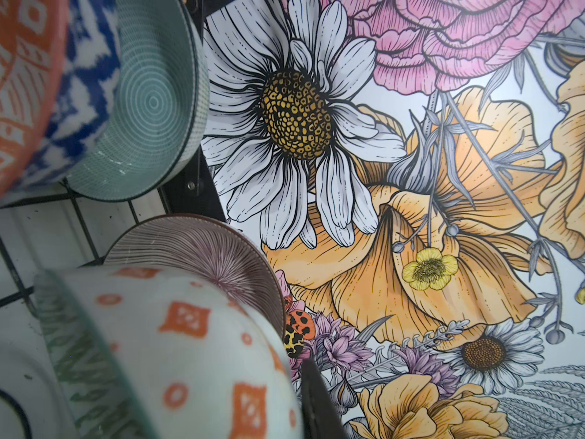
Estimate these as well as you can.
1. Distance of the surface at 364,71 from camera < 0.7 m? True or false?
True.
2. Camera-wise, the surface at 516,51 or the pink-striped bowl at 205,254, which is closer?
The pink-striped bowl at 205,254.
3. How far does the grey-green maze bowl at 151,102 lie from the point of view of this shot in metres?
Roughly 0.163 m.
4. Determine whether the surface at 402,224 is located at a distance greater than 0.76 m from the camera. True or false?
False.
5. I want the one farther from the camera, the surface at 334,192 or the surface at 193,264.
The surface at 334,192.
